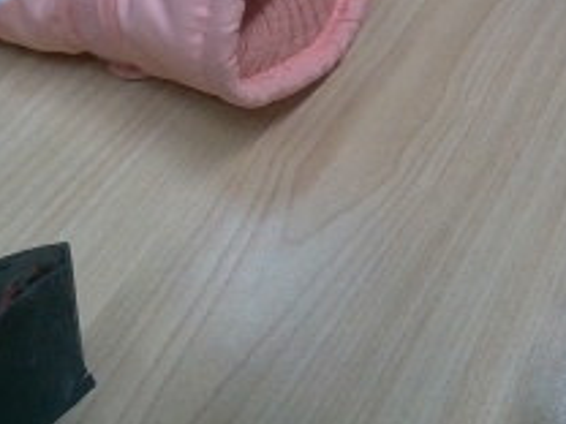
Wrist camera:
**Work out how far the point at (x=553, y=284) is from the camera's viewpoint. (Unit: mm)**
125 mm.

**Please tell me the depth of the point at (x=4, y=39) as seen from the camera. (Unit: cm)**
20.6 cm.

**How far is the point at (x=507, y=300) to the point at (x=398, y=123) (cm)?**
5.9 cm.

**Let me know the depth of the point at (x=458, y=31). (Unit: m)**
0.182 m.

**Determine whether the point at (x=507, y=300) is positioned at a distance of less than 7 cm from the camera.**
No.

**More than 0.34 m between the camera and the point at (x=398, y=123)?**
No.

